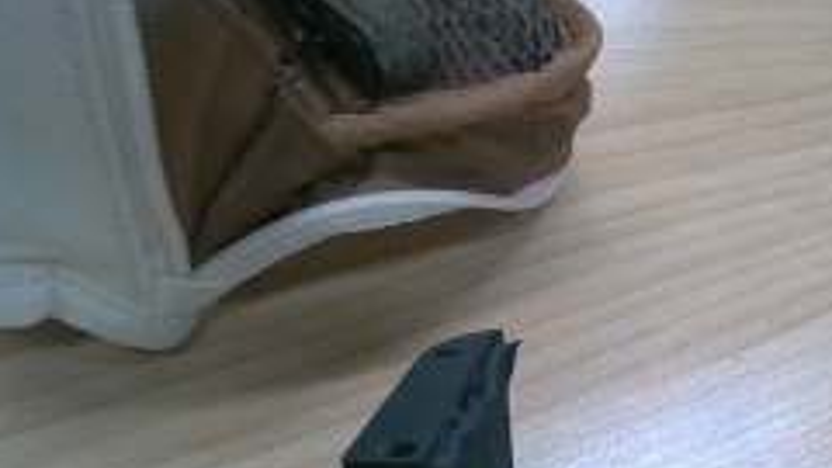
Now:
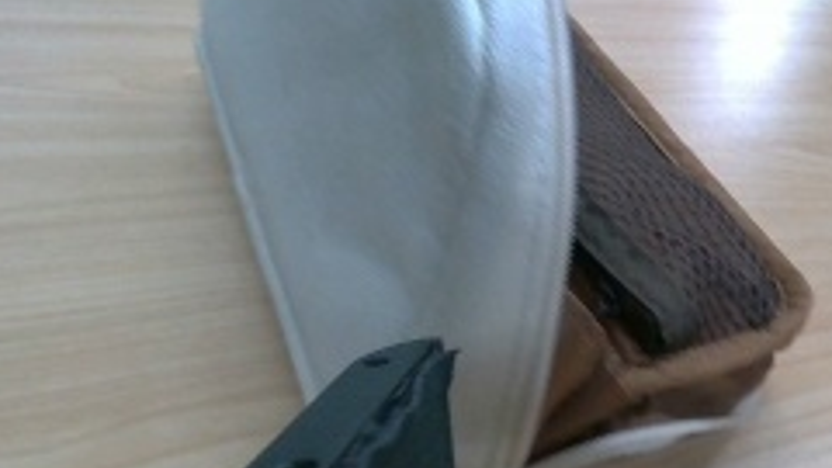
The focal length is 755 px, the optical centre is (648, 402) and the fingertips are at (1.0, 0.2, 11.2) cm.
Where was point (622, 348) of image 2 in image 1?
[334, 94]
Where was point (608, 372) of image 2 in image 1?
[292, 108]
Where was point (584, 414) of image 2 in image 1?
[273, 174]
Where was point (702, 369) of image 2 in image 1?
[443, 112]
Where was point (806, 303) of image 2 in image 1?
[593, 40]
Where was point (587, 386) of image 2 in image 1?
[263, 128]
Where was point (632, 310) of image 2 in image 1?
[336, 32]
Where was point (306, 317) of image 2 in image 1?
out of view
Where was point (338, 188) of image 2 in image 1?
out of view
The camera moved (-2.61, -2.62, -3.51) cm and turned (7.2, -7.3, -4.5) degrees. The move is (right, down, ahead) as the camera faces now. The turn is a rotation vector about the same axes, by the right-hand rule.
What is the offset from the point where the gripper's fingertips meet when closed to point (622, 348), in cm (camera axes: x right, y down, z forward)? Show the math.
In image 1: (334, 94)
Lens distortion: small
With the camera's turn undone = (334, 94) rotated by (-7.2, 7.3, 4.5) degrees = (471, 192)
Shift in y = 192 - 348 = -156 px
Pixels from centre = 192 - 402 = -210 px
Depth = (focal length · move down - pixels from centre · move ahead) / shift = (755 · (-2.62) - (-210) · (-3.51)) / (-156) = (-1978.1 - 737.1) / (-156) = -2715.2 / (-156) = 17.4 cm
Right of the camera = (x - centre x) · depth / focal length = (622 - 648) · 17.4 / 755 = -0.6 cm
Down from the camera = (y - centre y) · depth / focal length = (348 - 402) · 17.4 / 755 = -1.2 cm
From the fingertips = (right, down, depth) - fingertips = (-0.6, -1.2, 17.4) - (1.0, 0.2, 11.2) = (-1.6, -1.4, 6.2) cm
Between the fingers? no
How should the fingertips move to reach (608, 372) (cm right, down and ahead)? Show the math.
In image 1: (292, 108)
Lens distortion: small
With the camera's turn undone = (292, 108) rotated by (-7.2, 7.3, 4.5) degrees = (433, 203)
Shift in x = 433 - 608 = -175 px
Pixels from centre = 433 - 648 = -215 px
Depth = (focal length · move right - pixels from centre · move ahead) / shift = (755 · (-2.61) - (-215) · (-3.51)) / (-175) = (-1970.55 - 754.65) / (-175) = -2725.2 / (-175) = 15.6 cm
Right of the camera = (x - centre x) · depth / focal length = (608 - 648) · 15.6 / 755 = -0.8 cm
Down from the camera = (y - centre y) · depth / focal length = (372 - 402) · 15.6 / 755 = -0.6 cm
From the fingertips = (right, down, depth) - fingertips = (-0.8, -0.6, 15.6) - (1.0, 0.2, 11.2) = (-1.8, -0.8, 4.4) cm
Between the fingers? no
